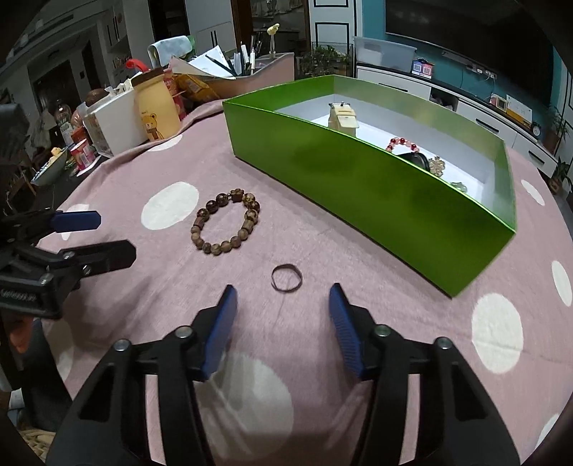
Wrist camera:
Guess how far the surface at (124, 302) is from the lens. 138 millimeters
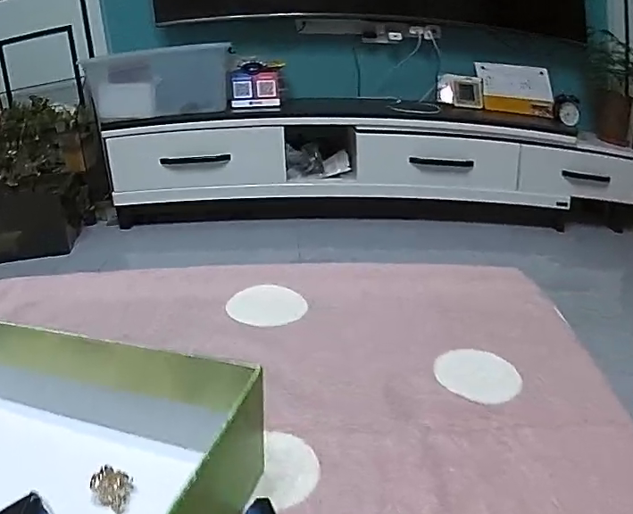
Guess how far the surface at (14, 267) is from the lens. 1618 millimeters
